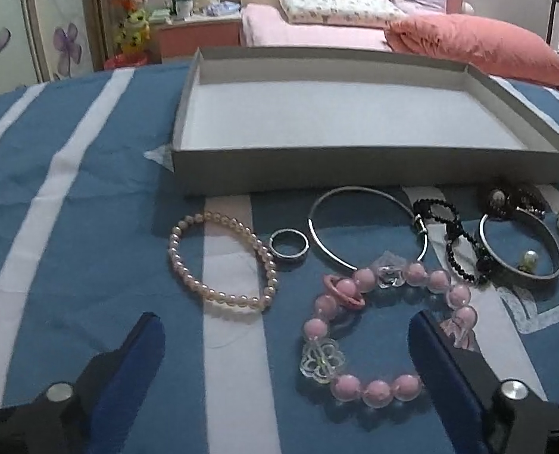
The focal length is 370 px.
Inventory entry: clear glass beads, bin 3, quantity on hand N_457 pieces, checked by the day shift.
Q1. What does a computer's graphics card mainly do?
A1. It processes and renders the images that are shown on the display.

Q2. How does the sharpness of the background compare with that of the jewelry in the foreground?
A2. The background looks softer and less detailed than the jewelry in the foreground.

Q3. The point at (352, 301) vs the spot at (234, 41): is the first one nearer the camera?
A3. yes

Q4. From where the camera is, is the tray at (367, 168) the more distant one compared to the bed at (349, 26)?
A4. no

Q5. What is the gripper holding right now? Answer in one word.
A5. Nothing

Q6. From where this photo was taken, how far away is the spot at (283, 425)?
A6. Approximately 12.9 centimetres.

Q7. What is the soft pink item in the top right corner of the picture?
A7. A pillow

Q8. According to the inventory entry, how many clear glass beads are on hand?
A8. The entry lists N_457 pieces on hand.

